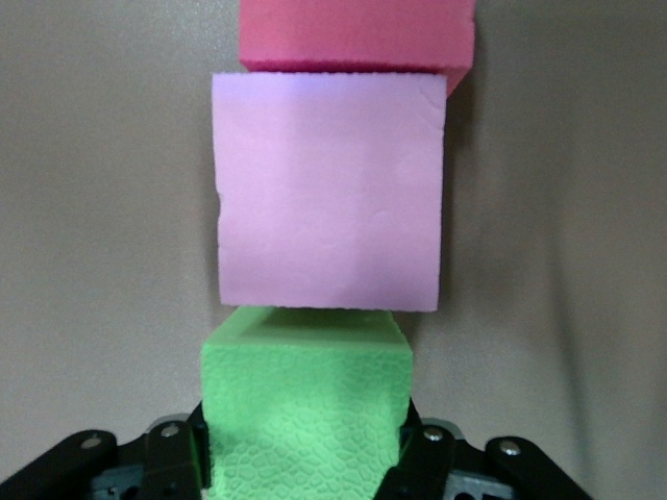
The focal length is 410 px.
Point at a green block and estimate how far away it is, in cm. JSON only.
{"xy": [302, 396], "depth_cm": 11.5}
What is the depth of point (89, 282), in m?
0.170
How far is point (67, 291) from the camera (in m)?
0.170
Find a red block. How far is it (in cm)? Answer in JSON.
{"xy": [354, 31], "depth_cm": 9.9}
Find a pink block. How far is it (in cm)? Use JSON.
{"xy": [328, 188], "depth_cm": 10.7}
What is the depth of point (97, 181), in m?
0.163
